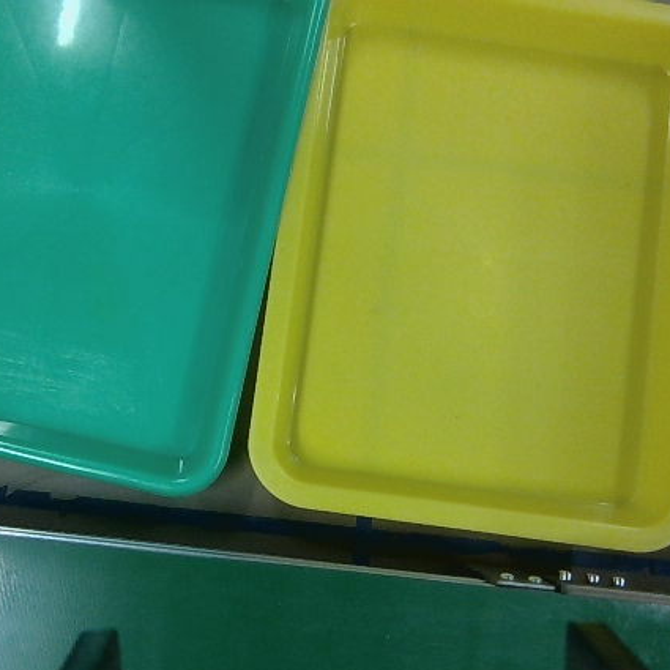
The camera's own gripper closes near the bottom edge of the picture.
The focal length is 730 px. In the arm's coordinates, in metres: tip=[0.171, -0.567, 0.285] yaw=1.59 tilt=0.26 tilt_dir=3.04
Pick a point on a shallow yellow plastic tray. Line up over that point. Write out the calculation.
Shallow yellow plastic tray: pixel (489, 339)
Where the gripper would land: (296, 553)
Error right in the image: about 0.123 m
Error up in the image: about 0.122 m
Image right, in the arm's axes = (cos(yaw), sin(yaw)) = (cos(1.59), sin(1.59)) = (-0.019, 1.000)
Image up, in the arm's axes = (-sin(yaw), cos(yaw)) = (-1.000, -0.019)
Move = error right * image right + error up * image up = 0.123 * (-0.019, 1.000) + 0.122 * (-1.000, -0.019) = (-0.124, 0.121) m
Target = tip + move = (0.171, -0.567) + (-0.124, 0.121) = (0.047, -0.446) m
Distance to move = sqrt((-0.124)^2 + 0.121^2) = 0.173 m
Lined up before moving (within 0.02 m)? 0.173 >= 0.02, so no
